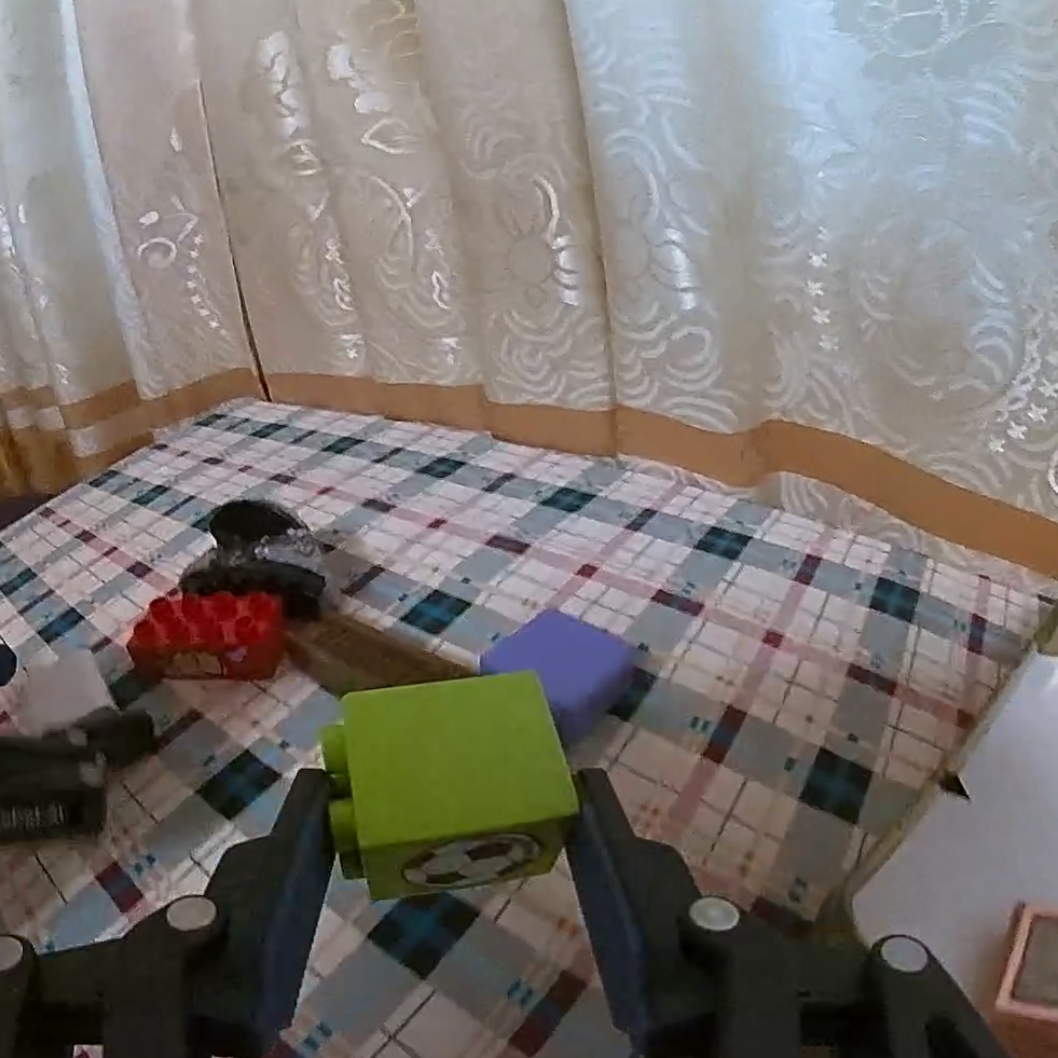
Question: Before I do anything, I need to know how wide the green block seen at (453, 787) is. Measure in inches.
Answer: 1.7in.

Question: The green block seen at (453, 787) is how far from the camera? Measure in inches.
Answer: 4.4in.

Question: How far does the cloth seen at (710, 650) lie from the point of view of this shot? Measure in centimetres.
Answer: 23.4cm.

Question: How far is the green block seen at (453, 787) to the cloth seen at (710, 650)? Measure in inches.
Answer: 6.2in.

